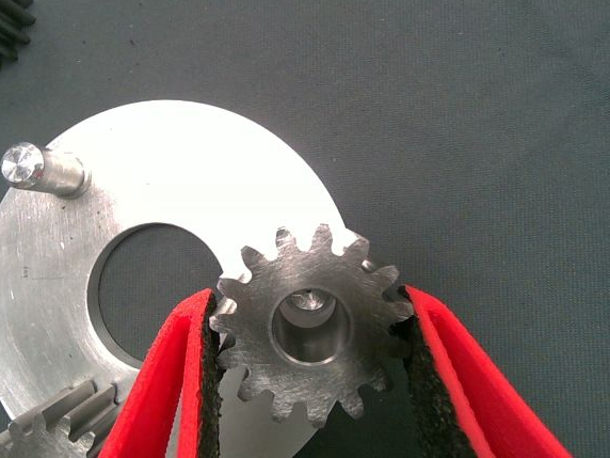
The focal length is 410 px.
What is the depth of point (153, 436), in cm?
6.6
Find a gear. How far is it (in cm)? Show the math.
Location: (312, 316)
Edge pixels: (220, 303), (404, 347)
Size in the image = sqrt((404 - 220)^2 + (347 - 303)^2) = 189 px
Physical size: about 3.8 cm
Depth = focal length * physical size / size in the image = 410 * 3.8 / 189 = 8.2 cm
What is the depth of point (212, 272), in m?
0.143
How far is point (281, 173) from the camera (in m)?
0.137
